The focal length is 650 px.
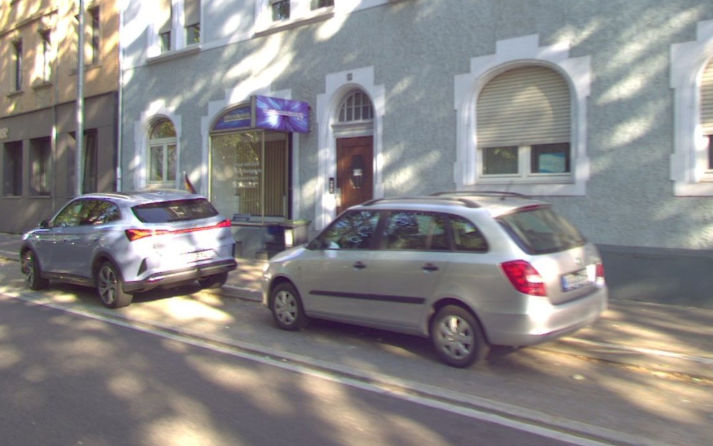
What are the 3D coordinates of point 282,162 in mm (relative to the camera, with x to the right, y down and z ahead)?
(-1695, -1375, 14999)

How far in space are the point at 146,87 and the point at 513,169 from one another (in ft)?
36.4

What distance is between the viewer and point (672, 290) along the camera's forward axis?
835 cm

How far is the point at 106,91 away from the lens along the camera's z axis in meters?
18.9

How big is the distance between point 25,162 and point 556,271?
2225 cm

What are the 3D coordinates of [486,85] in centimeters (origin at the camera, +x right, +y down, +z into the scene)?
(214, -219, 1045)

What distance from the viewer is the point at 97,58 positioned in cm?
1921

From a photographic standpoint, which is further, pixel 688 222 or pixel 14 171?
pixel 14 171

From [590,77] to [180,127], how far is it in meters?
10.6

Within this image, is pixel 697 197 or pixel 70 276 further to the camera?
pixel 70 276

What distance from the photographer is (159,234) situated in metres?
9.13

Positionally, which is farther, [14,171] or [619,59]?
[14,171]

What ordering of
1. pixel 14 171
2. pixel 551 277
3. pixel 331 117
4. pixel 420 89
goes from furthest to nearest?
pixel 14 171 → pixel 331 117 → pixel 420 89 → pixel 551 277

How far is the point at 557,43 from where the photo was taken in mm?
9359

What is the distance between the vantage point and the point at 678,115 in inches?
326

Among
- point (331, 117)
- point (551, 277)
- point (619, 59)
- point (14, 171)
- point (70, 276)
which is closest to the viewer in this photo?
point (551, 277)

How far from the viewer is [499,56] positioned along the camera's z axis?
32.8 ft

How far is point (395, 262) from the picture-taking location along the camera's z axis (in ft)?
20.9

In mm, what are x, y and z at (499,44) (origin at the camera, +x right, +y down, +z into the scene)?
(2262, -2734, 10033)

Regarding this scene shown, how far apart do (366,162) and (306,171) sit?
1486mm

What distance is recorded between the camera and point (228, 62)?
1497 centimetres

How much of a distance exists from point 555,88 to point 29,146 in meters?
19.8

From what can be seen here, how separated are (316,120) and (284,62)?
1549mm
